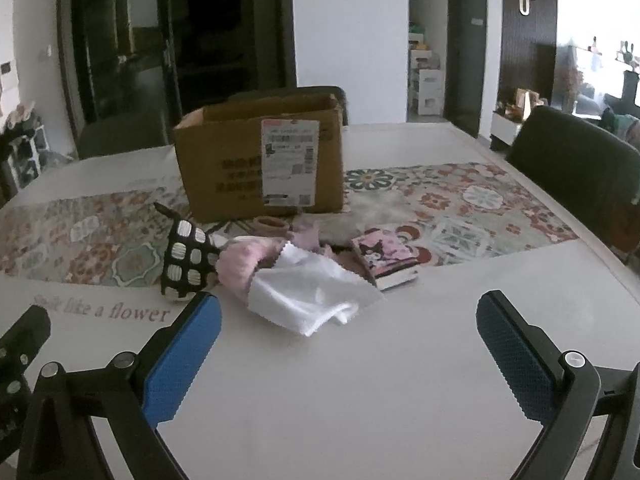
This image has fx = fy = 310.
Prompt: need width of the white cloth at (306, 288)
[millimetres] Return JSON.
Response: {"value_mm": 97}

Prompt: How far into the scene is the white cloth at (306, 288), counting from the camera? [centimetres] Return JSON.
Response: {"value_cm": 27.4}

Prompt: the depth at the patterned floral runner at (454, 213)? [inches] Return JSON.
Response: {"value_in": 18.0}

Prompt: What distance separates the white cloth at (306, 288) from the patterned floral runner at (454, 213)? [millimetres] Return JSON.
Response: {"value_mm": 278}

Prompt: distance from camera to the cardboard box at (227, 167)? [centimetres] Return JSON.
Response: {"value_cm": 40.3}

